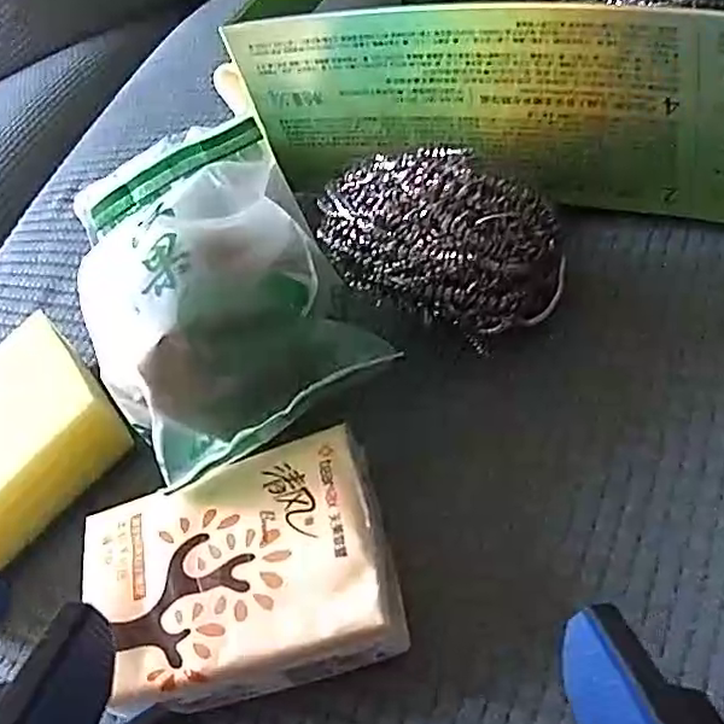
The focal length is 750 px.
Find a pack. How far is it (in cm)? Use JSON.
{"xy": [247, 589], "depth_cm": 15.9}
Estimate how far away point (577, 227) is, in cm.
21.1
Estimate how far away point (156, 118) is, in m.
0.349
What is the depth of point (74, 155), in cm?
37.8
